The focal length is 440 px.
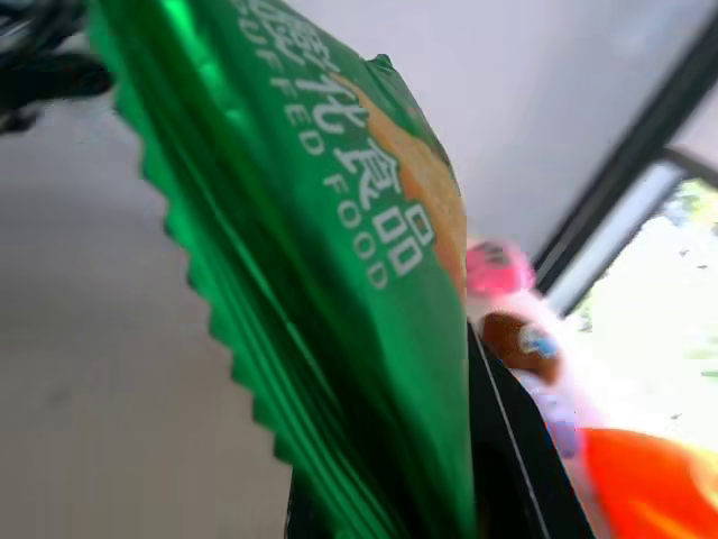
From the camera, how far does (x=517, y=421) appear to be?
6.6 centimetres

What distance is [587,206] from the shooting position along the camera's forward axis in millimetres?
894

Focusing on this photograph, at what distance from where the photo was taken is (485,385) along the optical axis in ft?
0.230

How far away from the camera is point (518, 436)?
6.5 centimetres

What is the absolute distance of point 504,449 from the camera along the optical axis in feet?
0.207

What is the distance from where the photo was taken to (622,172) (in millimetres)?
845

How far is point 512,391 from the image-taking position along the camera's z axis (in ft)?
0.231

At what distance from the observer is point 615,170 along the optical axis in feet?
2.794
